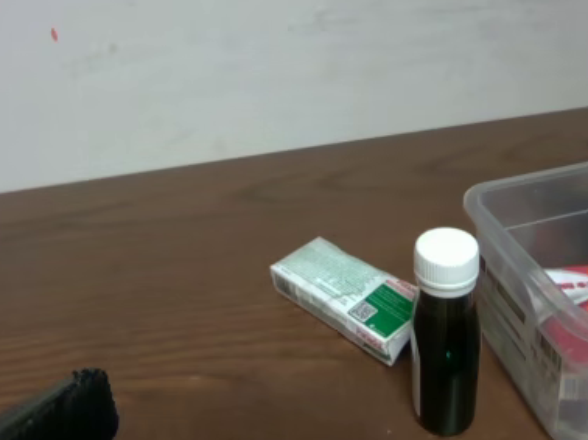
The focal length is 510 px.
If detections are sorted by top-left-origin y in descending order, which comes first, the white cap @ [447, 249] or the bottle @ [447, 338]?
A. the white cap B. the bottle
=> B. the bottle
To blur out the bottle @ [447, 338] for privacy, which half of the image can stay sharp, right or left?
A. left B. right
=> A. left
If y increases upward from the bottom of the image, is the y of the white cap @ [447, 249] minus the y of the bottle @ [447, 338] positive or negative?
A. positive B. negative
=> A. positive
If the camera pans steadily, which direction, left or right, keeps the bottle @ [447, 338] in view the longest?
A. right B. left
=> A. right
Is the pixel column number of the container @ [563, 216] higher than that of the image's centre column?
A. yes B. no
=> A. yes
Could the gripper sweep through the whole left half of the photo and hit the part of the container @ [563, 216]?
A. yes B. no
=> B. no
